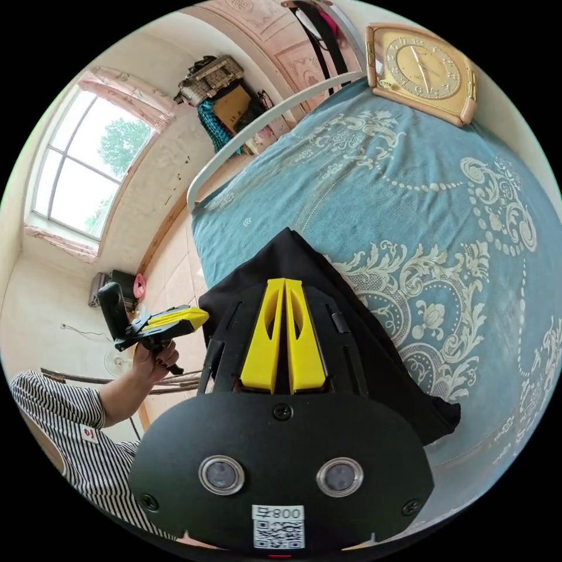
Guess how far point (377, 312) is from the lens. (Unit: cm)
approx. 18.6 cm

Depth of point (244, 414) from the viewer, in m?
approx. 0.043 m

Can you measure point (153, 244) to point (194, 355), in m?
approx. 2.011 m

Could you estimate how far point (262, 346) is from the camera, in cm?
approx. 7.2 cm

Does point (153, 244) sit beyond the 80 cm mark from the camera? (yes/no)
yes

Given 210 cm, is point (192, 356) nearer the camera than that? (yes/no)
yes

